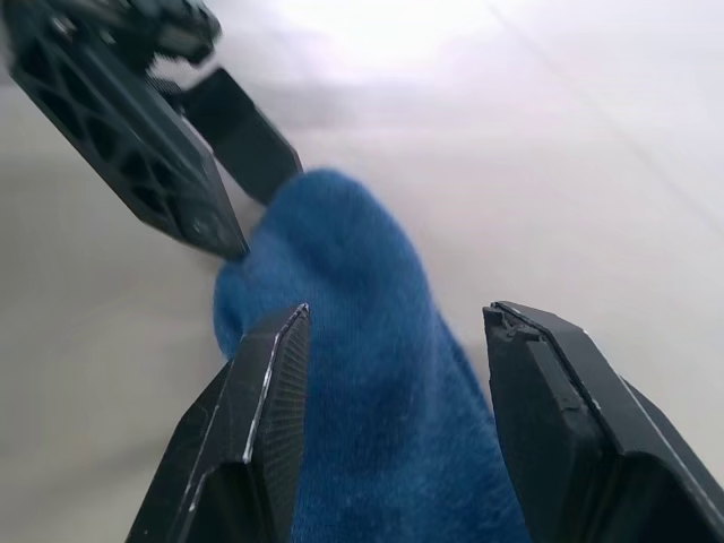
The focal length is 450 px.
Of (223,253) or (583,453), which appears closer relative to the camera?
(583,453)

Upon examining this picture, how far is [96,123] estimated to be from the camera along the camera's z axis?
0.372ft

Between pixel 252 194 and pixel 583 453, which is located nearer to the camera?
pixel 583 453

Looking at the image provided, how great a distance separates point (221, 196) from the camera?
4.85 inches

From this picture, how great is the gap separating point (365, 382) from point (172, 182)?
0.074 meters

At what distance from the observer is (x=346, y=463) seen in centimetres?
11.0

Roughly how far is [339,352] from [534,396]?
2.54 inches

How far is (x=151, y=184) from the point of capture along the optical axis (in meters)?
0.118

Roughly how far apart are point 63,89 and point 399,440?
12.3cm

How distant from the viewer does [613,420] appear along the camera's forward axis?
6.0cm

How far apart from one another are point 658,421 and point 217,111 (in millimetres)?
179

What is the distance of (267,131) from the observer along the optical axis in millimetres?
189

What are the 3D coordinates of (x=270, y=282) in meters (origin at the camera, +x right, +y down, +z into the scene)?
(-0.027, 0.004, 0.140)

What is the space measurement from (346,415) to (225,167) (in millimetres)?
125

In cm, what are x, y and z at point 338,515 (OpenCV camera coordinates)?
(-0.4, 5.8, 10.5)

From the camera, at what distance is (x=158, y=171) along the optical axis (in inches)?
4.57

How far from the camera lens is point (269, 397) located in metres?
0.067

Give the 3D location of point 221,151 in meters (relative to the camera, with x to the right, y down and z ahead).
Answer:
(-0.058, -0.051, 0.188)

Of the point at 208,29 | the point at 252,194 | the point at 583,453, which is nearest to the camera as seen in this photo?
the point at 583,453

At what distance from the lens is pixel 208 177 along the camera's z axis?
0.389 feet

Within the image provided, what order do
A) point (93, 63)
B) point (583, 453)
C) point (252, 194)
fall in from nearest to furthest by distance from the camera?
1. point (583, 453)
2. point (93, 63)
3. point (252, 194)

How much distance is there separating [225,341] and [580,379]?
0.098m

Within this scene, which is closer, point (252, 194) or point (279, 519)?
point (279, 519)
